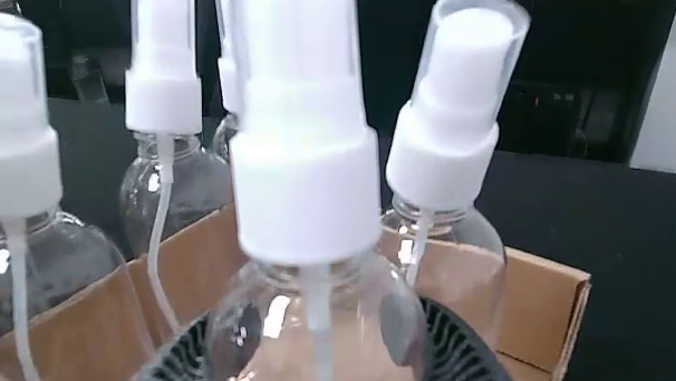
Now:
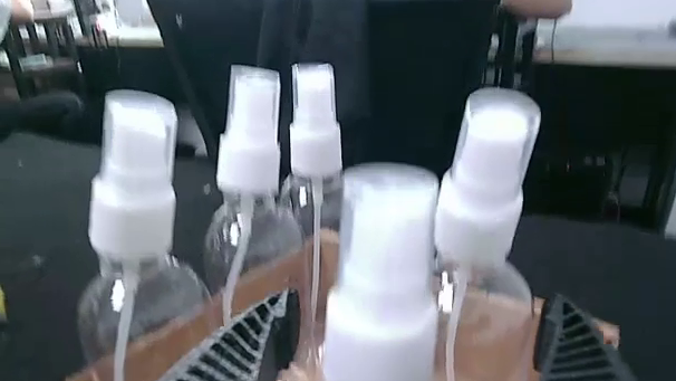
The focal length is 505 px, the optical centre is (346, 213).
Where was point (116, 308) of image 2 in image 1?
[3, 279]
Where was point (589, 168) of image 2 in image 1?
[558, 103]
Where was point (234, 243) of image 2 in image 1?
[155, 195]
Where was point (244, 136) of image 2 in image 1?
[152, 67]
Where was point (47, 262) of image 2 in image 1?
out of view
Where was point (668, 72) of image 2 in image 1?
[638, 2]
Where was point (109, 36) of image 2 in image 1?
out of view
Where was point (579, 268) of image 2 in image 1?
[545, 207]
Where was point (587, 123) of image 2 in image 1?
[556, 57]
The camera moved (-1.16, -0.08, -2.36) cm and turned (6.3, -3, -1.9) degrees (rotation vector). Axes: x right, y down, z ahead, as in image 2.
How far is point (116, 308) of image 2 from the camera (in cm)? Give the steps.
In image 1: (3, 279)
Lens distortion: small
Corrected for the turn = (3, 279) rotated by (-6.3, 3, 1.9) degrees = (31, 322)
Parallax in x = 31 − 116 = -85 px
Pixels from centre = 31 − 346 = -315 px
Depth = (focal length × move right − pixels from centre × move ahead) ÷ parallax = (505 × (-1.16) − (-315) × (-2.36)) ÷ (-85) = (-585.8 − 743.4) ÷ (-85) = -1329.2 ÷ (-85) = 15.6 cm
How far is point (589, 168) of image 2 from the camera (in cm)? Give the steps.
In image 1: (558, 103)
Lens distortion: small
Corrected for the turn = (558, 103) rotated by (-6.3, 3, 1.9) degrees = (589, 166)
Parallax in y = 166 − 168 = -2 px, too small to triangulate
Depth by eye ≈ 163.2 cm
